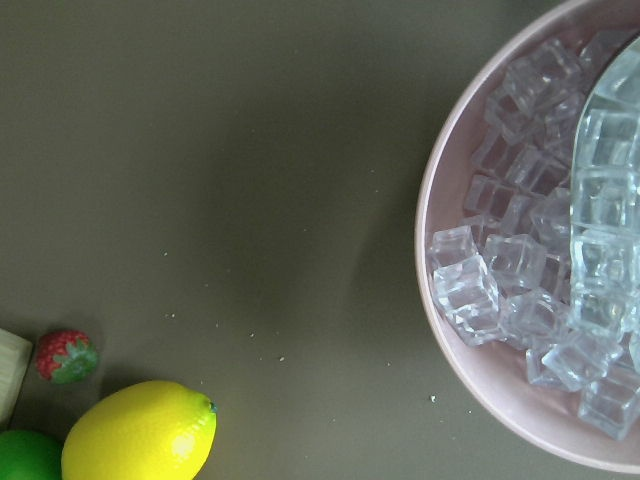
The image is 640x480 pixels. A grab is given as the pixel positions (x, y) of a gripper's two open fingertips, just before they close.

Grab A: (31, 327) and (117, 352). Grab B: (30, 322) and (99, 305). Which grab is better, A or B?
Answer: A

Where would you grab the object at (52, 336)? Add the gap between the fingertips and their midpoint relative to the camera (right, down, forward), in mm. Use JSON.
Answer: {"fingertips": [[46, 312], [101, 385]], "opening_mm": 58, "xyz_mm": [-157, 70, 293]}

